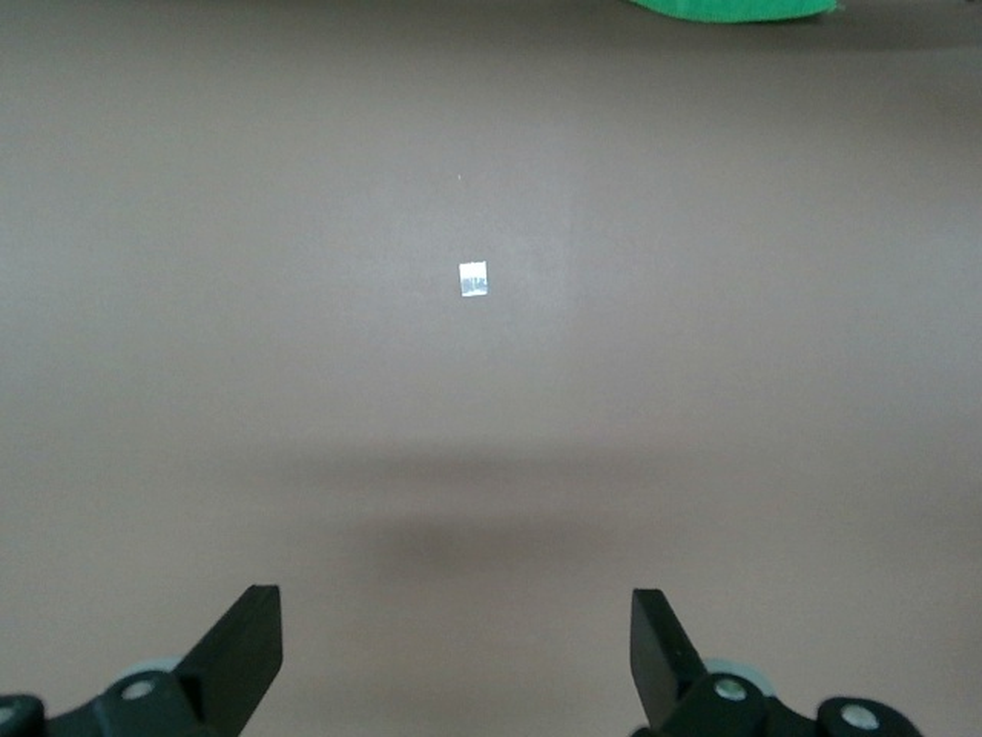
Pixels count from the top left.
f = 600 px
Input: is it lined up with the small pale tag located at x=474, y=281 within 0.05 m or not
Output: No.
Input: How far forward of the tool tip is the small pale tag located at x=474, y=281, along the tool axis?
Output: 0.398 m.
